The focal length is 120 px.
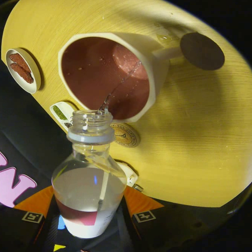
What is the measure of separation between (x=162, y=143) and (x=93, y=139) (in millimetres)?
234

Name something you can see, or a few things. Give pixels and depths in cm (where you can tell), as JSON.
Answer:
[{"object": "bottle", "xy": [89, 182], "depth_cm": 7.1}, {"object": "cup", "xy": [110, 76]}]

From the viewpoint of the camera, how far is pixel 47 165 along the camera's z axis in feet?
1.658

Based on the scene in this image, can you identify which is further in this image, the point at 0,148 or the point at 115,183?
the point at 0,148

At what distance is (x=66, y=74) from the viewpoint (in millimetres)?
100

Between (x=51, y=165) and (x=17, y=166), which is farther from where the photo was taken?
(x=51, y=165)

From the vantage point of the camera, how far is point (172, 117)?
21.8 cm

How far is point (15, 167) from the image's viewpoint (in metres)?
0.384

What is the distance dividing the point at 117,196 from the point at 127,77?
16.3 centimetres

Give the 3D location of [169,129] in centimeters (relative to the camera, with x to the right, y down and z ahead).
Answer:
(9.0, 0.8, 24.2)

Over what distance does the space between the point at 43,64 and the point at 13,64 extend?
0.181m

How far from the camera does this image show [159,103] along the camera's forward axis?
21.2 cm

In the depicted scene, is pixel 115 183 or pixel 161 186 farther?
pixel 161 186

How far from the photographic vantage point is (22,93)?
459 mm

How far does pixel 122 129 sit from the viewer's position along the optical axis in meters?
0.303

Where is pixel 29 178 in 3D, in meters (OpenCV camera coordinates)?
(-0.461, 0.302, 0.420)

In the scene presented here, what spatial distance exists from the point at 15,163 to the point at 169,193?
2.513 ft

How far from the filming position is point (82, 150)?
7.7 centimetres
